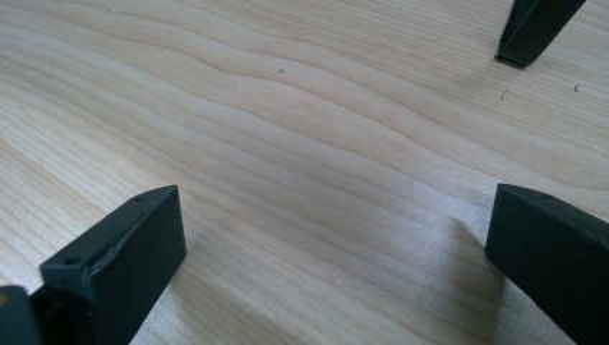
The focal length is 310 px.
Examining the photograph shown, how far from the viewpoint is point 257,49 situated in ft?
0.535

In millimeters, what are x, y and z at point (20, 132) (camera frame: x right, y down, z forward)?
(-128, -18, 140)

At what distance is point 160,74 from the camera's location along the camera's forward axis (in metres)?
0.155

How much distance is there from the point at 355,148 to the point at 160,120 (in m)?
0.088

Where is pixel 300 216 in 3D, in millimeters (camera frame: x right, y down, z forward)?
(-1, 17, 119)

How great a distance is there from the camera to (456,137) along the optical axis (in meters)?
0.138

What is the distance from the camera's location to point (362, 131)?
0.455ft

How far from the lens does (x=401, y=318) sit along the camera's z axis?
0.106 metres

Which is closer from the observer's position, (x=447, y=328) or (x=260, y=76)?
(x=447, y=328)

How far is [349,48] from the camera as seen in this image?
16.4cm

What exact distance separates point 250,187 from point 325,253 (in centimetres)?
3.9

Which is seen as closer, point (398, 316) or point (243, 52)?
point (398, 316)

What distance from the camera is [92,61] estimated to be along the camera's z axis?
0.160m

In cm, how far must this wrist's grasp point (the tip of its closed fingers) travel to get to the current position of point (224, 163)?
4.6

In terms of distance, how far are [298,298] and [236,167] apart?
0.056 m

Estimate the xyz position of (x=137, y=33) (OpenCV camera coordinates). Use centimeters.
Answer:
(-9.1, -7.5, 16.9)

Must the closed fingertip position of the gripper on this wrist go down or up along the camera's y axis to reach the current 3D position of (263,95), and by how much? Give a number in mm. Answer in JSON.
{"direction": "up", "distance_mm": 43}

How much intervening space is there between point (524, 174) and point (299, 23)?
13.3cm

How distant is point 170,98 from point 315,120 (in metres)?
0.069

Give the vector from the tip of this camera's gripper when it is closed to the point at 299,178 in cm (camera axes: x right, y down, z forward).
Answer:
(-1.1, -0.4, 1.4)

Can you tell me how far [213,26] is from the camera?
0.562ft

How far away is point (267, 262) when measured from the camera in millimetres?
111

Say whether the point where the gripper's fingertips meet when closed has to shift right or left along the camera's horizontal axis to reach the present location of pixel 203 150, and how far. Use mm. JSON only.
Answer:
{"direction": "left", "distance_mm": 52}

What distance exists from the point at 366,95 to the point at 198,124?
0.259 feet

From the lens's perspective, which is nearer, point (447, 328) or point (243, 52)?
point (447, 328)
